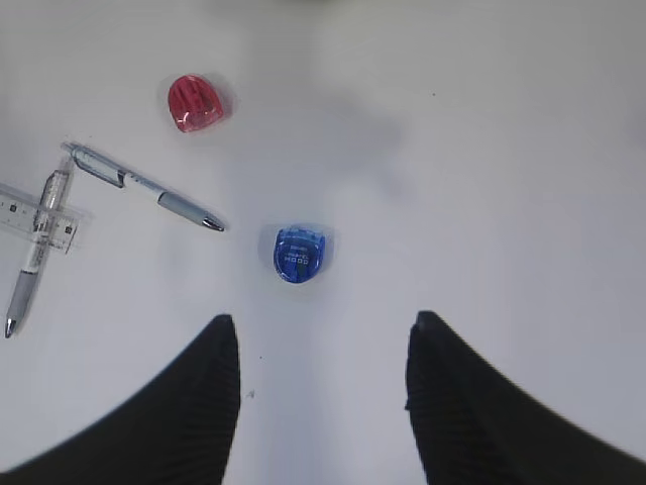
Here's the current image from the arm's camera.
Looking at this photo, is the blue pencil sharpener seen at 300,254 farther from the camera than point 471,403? yep
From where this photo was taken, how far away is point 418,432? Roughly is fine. approx. 11 centimeters
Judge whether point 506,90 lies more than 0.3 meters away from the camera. yep
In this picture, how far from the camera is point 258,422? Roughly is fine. approx. 38 centimeters
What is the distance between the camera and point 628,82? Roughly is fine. approx. 37 centimeters
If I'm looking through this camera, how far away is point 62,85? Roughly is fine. approx. 41 centimeters
